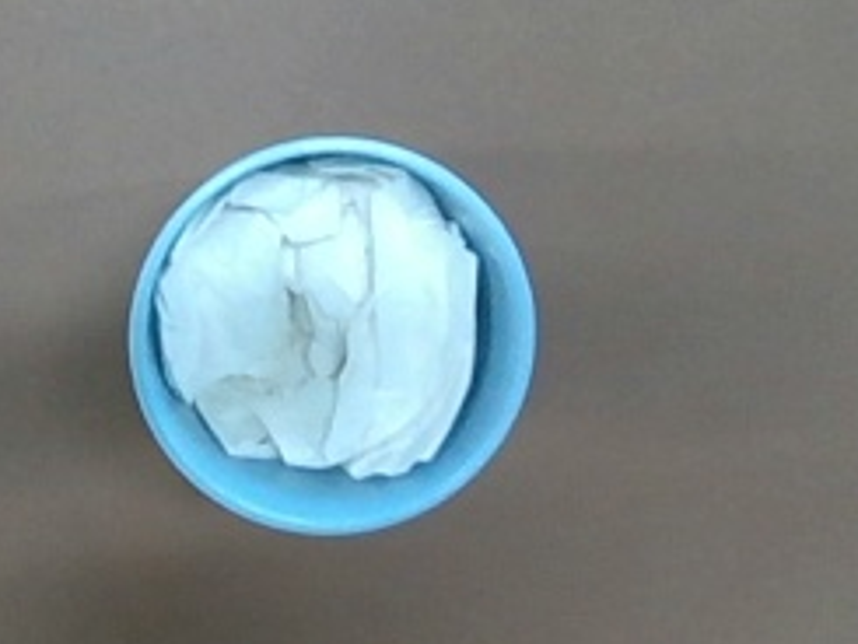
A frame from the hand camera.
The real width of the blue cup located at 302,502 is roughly 3.2 inches.
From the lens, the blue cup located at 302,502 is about 11.2 inches away.
